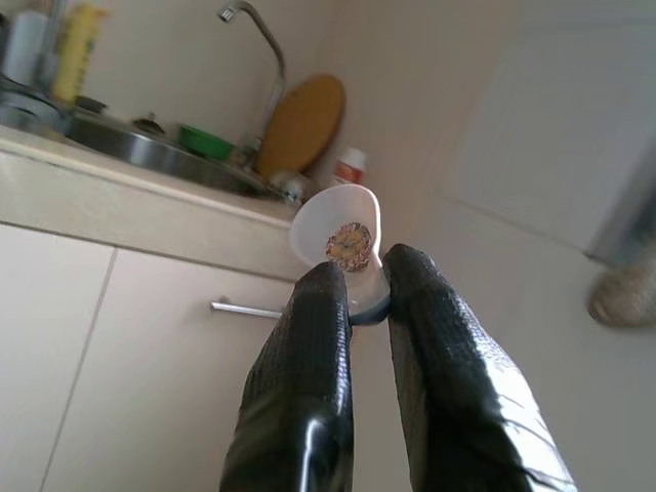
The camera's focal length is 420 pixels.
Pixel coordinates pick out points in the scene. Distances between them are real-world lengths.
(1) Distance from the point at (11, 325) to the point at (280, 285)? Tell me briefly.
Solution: Looks like 12.8 inches.
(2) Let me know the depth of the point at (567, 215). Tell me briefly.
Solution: Roughly 18.6 inches.
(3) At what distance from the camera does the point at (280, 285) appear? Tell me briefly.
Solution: It's roughly 24.1 inches from the lens.
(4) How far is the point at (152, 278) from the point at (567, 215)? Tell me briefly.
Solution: Estimated: 19.9 inches.
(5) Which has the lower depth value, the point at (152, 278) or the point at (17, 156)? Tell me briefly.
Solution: It's the point at (17, 156).
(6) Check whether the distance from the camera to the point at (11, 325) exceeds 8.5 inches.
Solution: yes
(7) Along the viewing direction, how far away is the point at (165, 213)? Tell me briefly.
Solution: Maybe 20.0 inches.
